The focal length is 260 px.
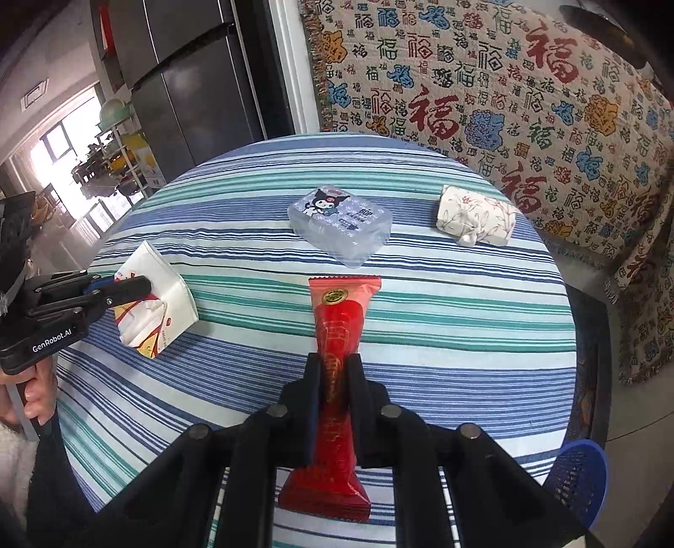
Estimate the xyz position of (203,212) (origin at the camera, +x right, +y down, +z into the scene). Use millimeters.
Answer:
(-182, -110, 319)

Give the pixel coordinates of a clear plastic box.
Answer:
[340,224]

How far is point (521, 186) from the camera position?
0.453m

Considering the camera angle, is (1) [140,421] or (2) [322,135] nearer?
(1) [140,421]

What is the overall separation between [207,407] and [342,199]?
0.220 meters

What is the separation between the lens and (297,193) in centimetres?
31.3

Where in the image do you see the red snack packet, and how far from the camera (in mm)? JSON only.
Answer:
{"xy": [339, 333], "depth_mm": 133}

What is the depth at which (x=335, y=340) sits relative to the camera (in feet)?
0.426

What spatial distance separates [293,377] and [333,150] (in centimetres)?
35.8

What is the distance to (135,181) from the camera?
1.429m

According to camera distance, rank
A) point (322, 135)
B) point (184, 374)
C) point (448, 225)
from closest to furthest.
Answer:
1. point (184, 374)
2. point (448, 225)
3. point (322, 135)

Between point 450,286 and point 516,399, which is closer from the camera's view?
point 516,399

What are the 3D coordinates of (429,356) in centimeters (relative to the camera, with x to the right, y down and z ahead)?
(7.1, 4.8, 17.5)

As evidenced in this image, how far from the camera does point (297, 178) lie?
13.23 inches

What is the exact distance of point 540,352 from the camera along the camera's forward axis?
0.160 meters

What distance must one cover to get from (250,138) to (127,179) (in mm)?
1538

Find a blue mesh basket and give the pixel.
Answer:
(581,476)

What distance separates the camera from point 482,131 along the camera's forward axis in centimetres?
40.9

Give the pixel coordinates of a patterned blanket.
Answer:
(506, 84)

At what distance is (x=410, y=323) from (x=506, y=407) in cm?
10.3

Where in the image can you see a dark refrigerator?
(190,84)

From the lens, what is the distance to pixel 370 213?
225mm
